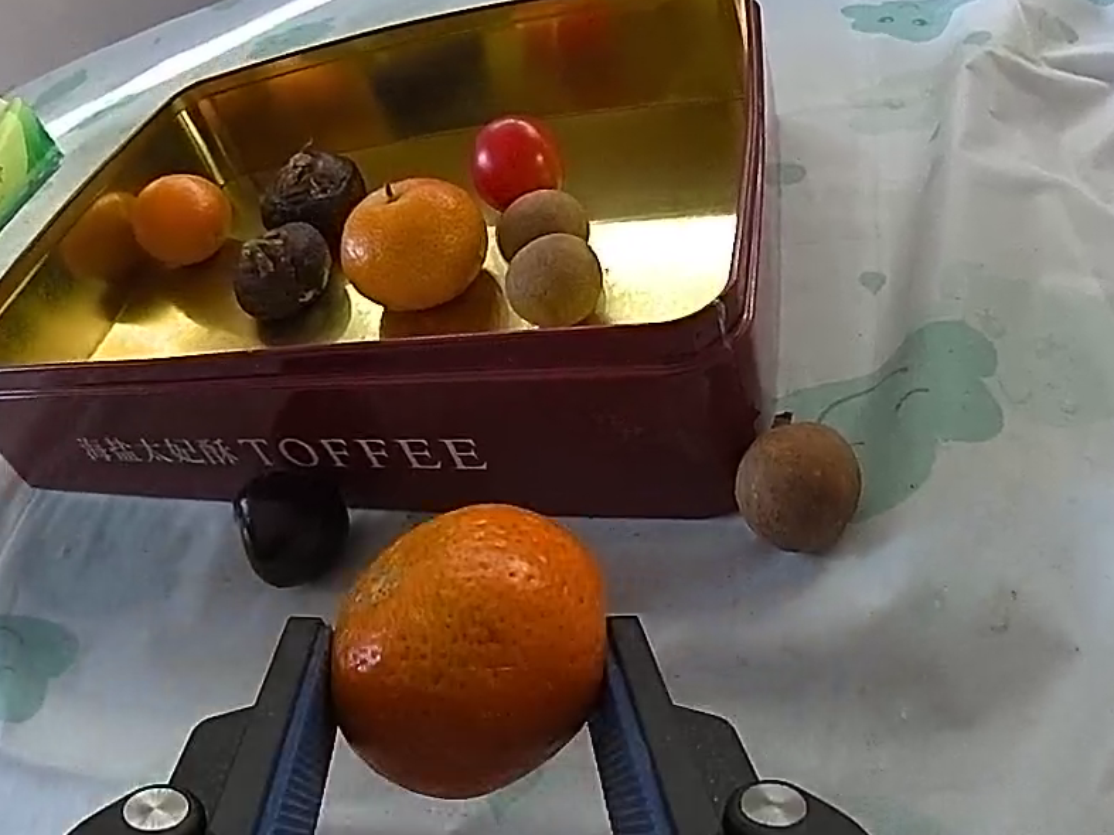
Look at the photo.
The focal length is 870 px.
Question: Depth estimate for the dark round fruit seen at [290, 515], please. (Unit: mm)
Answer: The camera is separated from the dark round fruit seen at [290, 515] by 187 mm.

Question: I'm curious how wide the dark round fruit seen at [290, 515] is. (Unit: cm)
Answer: To fit around the dark round fruit seen at [290, 515], the fingers should spread 2.4 cm.

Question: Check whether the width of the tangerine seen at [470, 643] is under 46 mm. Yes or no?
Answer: yes

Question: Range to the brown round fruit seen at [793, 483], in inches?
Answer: From where the picture was taken, the brown round fruit seen at [793, 483] is about 5.9 in away.

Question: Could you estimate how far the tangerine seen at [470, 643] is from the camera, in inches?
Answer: From the lens, the tangerine seen at [470, 643] is about 4.0 in away.

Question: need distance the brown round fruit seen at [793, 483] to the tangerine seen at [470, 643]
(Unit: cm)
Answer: A string stretched from the brown round fruit seen at [793, 483] to the tangerine seen at [470, 643] would measure 7.7 cm.

